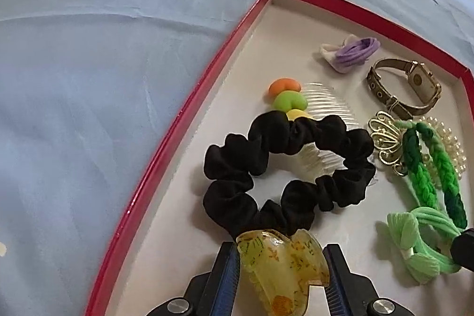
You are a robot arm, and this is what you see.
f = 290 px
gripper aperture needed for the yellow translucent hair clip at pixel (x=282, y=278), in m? Approximately 0.032 m.
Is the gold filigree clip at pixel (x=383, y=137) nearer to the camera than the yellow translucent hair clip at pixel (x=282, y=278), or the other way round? The yellow translucent hair clip is closer.
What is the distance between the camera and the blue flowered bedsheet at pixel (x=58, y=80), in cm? Maybe 14.7 cm.
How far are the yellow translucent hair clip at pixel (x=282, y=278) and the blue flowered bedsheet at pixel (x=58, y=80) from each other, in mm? Straight line: 188 mm.
